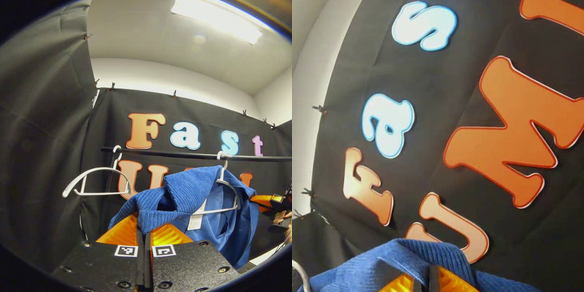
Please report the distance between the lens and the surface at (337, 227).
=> Roughly 32.1 in.
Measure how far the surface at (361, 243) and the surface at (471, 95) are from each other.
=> Roughly 28.8 in.
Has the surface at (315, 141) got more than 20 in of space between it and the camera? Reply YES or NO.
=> YES.
